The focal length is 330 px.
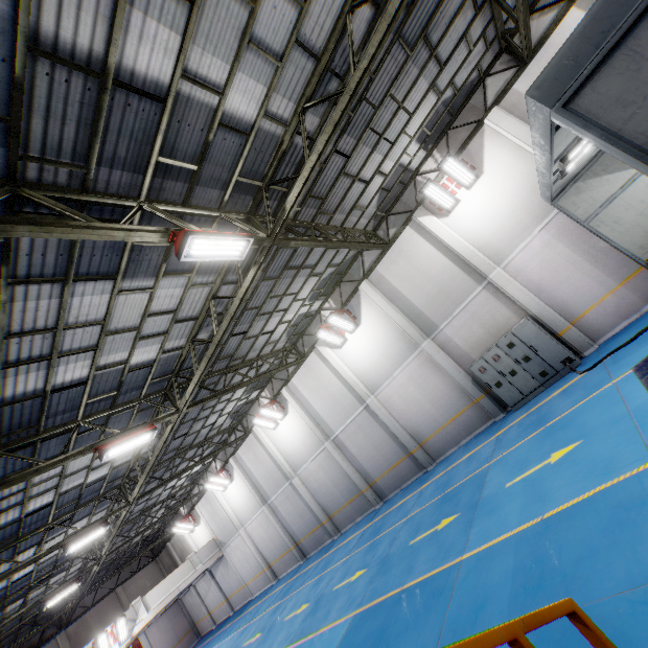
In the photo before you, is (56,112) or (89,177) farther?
(89,177)

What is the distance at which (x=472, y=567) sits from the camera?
6455 mm

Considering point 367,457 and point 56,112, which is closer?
point 56,112

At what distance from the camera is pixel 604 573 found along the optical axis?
415 centimetres

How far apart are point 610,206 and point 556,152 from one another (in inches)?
214

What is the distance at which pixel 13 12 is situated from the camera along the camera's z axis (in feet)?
12.7

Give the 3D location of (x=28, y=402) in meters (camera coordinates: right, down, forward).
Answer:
(-7.40, 1.97, 8.46)

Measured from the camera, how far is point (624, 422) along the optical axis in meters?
6.42

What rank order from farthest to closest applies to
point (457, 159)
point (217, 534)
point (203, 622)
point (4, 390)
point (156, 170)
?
point (203, 622) > point (217, 534) > point (457, 159) > point (4, 390) > point (156, 170)

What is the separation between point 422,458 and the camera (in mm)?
15268

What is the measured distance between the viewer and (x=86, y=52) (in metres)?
4.52

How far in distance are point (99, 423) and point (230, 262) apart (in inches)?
287

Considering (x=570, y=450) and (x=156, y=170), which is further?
(x=570, y=450)

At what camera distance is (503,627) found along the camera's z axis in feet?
6.96

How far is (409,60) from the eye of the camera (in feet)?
28.4

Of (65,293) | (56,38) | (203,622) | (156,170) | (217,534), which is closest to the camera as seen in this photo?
(56,38)

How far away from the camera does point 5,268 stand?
5.74m

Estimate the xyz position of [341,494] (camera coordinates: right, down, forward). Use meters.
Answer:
(0.97, 9.47, 18.65)

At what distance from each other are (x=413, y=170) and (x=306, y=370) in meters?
11.1

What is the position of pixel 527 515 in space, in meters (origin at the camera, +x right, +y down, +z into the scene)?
(3.90, 3.67, 6.43)

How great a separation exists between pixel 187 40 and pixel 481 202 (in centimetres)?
1082

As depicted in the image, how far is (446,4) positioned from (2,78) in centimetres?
954

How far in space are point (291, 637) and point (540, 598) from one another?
10.4m
